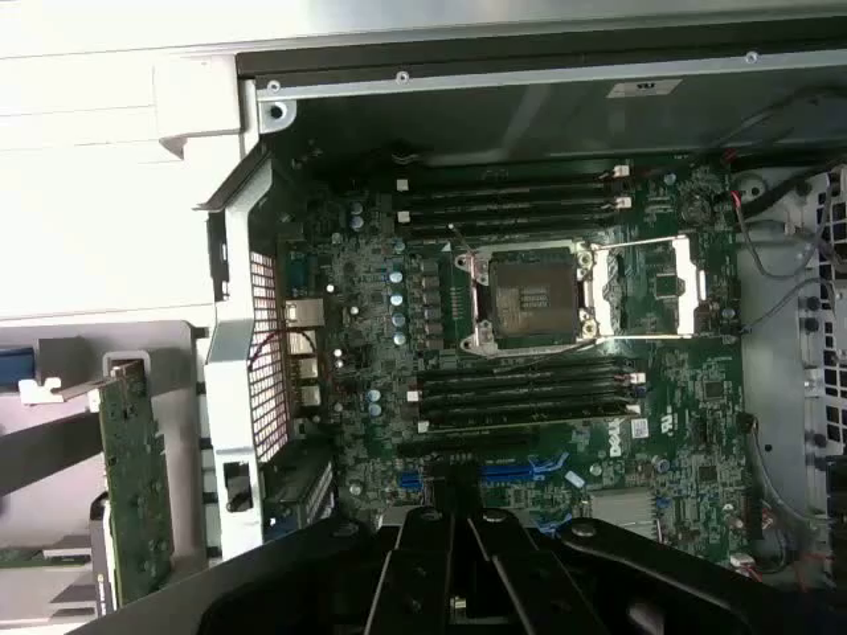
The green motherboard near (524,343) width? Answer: ~30.4 cm
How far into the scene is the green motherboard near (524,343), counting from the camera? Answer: ~35.3 cm
